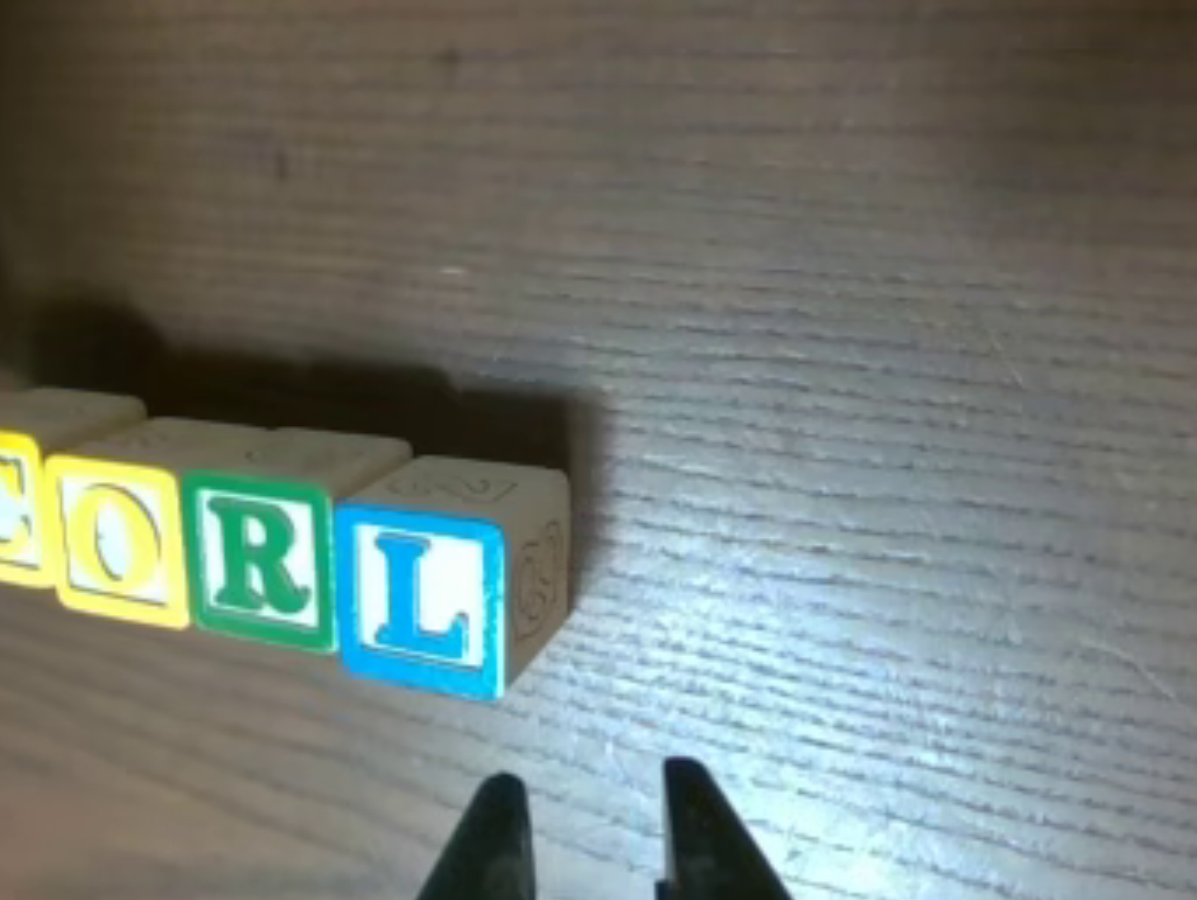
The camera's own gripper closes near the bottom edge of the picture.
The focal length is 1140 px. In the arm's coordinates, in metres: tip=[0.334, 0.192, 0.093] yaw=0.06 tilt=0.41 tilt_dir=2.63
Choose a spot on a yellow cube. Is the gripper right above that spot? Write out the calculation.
Yellow cube: pixel (120, 502)
Where the gripper would land: (779, 538)
Error right in the image ≈ -0.110 m
Error up in the image ≈ 0.003 m
Image right, in the arm's axes = (cos(yaw), sin(yaw)) = (cos(0.06), sin(0.06)) = (0.998, 0.060)
Image up, in the arm's axes = (-sin(yaw), cos(yaw)) = (-0.060, 0.998)
Move = error right × image right + error up × image up = -0.110 × (0.998, 0.060) + 0.003 × (-0.060, 0.998) = (-0.110, -0.004) m
New position = tip + move = (0.334, 0.192) + (-0.110, -0.004) = (0.224, 0.188) m
Length of the move = √((-0.110)² + (-0.004)²) = 0.110 m
Lined up (within 0.02 m)? 0.110 ≥ 0.02, so no
